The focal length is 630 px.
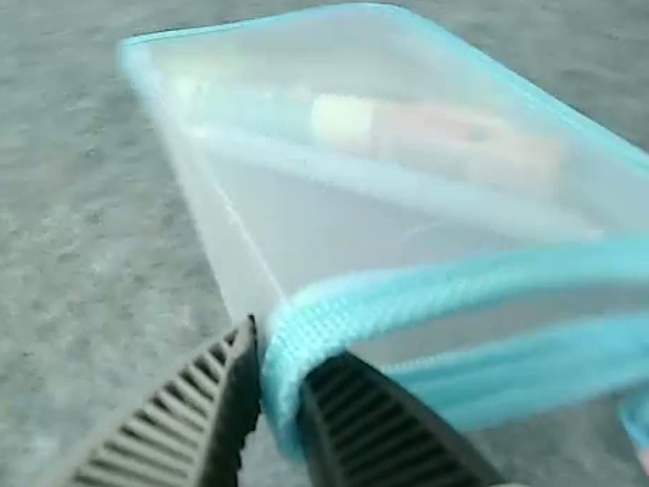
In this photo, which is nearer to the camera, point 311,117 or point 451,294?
point 451,294

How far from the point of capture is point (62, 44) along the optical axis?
291 millimetres

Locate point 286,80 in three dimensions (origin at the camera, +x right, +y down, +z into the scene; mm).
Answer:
(-14, -60, 232)

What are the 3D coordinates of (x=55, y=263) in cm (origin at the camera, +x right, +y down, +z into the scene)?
(-9.5, 0.7, 22.7)

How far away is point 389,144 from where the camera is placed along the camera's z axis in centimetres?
21.7

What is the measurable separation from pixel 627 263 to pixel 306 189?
0.099 metres

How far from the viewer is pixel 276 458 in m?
0.184

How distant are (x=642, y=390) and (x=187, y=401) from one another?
123 mm

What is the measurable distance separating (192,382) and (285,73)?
15.2 cm

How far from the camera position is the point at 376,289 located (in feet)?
0.415

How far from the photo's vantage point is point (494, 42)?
0.268 m

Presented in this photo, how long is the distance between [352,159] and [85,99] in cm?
12.6

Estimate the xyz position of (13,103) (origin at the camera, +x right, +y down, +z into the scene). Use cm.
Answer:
(-13.1, -5.9, 27.0)

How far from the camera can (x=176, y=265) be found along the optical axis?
0.221 metres

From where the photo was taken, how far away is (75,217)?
23.6cm

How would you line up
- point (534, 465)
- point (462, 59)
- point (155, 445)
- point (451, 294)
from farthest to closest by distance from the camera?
1. point (462, 59)
2. point (534, 465)
3. point (451, 294)
4. point (155, 445)

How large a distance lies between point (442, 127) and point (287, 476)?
0.125 metres

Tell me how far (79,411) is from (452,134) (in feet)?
0.497

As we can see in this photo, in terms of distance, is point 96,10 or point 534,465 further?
point 96,10

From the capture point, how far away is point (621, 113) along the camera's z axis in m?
0.228

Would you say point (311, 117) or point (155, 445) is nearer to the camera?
point (155, 445)

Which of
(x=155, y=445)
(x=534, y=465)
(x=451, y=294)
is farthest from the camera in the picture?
(x=534, y=465)

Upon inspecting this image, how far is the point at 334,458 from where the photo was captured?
0.090 m
